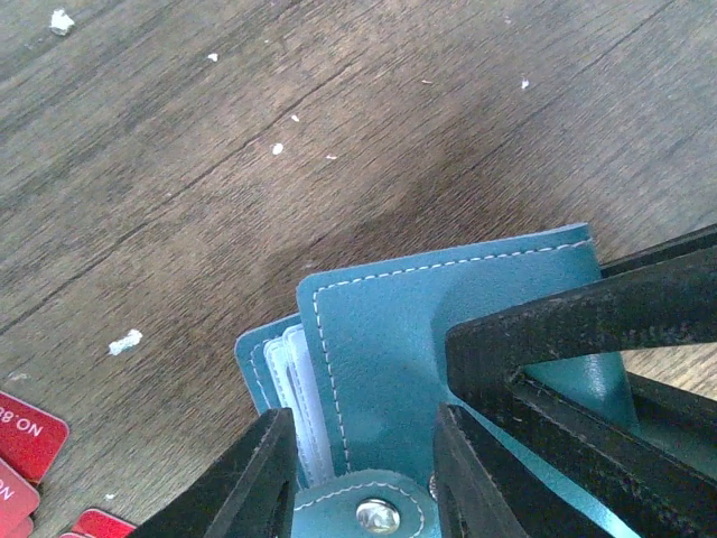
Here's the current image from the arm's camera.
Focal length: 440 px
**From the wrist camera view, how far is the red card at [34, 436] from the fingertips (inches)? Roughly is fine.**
3

